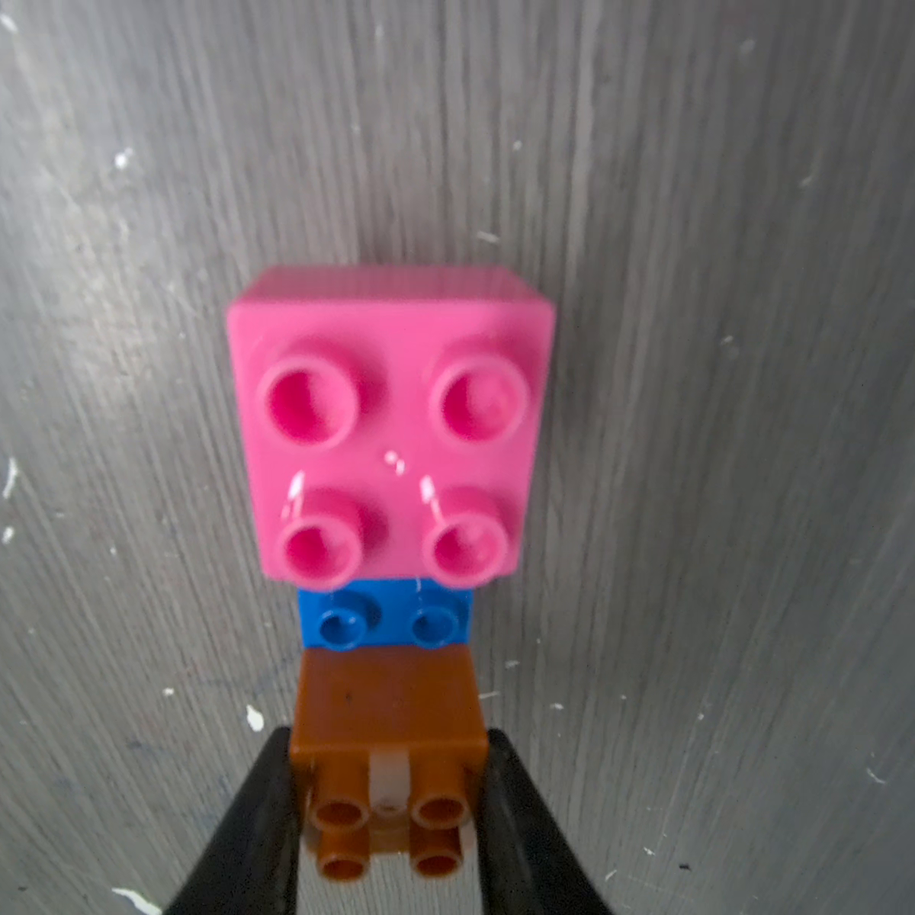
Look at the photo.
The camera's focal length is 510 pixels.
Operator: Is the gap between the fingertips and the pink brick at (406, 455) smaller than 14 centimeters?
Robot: yep
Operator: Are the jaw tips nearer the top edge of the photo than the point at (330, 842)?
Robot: yep
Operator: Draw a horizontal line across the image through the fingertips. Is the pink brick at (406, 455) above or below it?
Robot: above
